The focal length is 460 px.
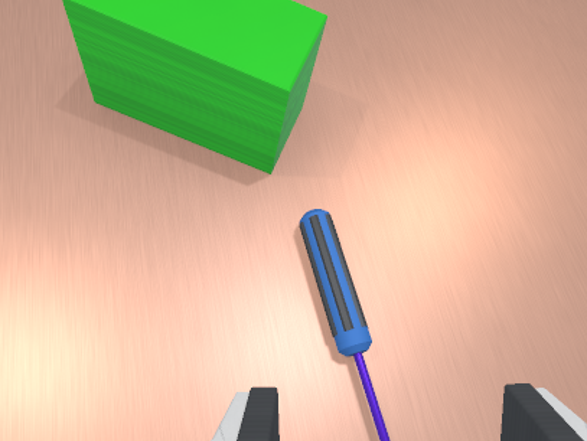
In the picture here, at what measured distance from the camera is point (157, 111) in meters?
0.240

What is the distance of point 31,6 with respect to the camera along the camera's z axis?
0.278m

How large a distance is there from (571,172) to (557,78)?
0.277 ft

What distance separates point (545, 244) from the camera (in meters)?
0.264

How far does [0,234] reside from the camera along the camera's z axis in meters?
0.213

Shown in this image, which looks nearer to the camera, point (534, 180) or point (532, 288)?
point (532, 288)

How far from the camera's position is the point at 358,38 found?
316 millimetres

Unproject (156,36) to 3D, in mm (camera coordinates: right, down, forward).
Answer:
(-57, -77, 197)

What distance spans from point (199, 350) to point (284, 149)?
121 millimetres

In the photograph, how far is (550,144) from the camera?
30.2 cm

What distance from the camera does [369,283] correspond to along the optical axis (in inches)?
9.17

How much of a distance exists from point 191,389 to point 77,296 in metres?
0.066

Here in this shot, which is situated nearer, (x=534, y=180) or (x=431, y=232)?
(x=431, y=232)

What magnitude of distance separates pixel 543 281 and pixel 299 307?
0.142 m

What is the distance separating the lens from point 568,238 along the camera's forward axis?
26.9 cm

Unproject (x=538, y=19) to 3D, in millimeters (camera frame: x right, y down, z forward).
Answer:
(195, -159, 364)
